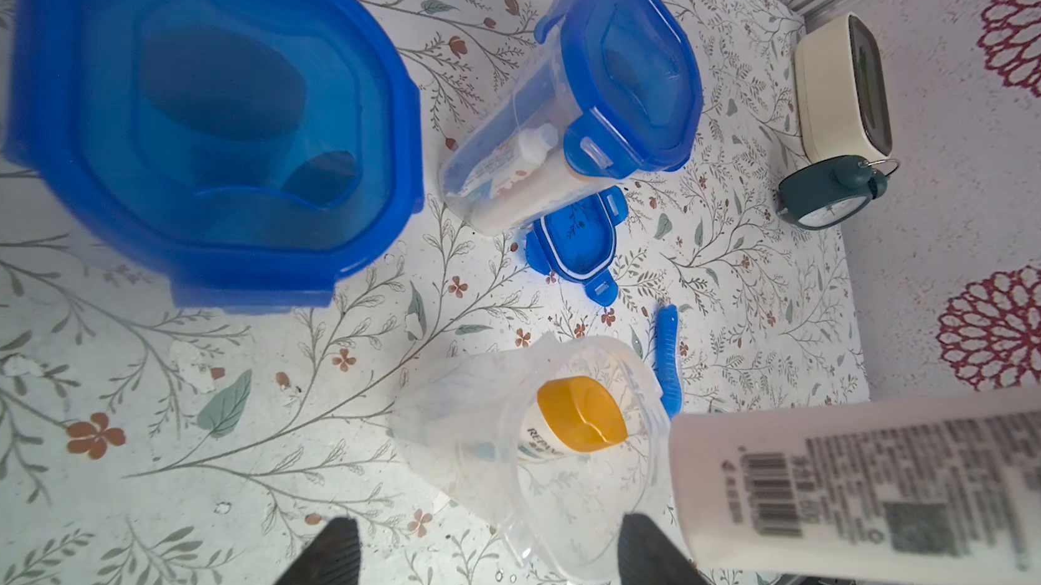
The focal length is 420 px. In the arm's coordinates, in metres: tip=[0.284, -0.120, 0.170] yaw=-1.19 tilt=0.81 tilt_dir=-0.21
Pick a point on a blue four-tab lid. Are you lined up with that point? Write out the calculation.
Blue four-tab lid: at (626, 48)
Spot straight below the gripper: (349, 443)
Error right in the image ≈ 0.080 m
Error up in the image ≈ 0.168 m
Image right, in the arm's axes = (cos(yaw), sin(yaw)) = (cos(-1.19), sin(-1.19)) = (0.372, -0.928)
Image up, in the arm's axes = (-sin(yaw), cos(yaw)) = (0.928, 0.372)
Move = error right * image right + error up * image up = 0.080 * (0.372, -0.928) + 0.168 * (0.928, 0.372) = (0.186, -0.012) m
New position = tip + move = (0.284, -0.120) + (0.186, -0.012) = (0.470, -0.132) m
Distance to move = sqrt(0.186^2 + (-0.012)^2) = 0.186 m
Lined up (within 0.02 m)? 0.186 >= 0.02, so no
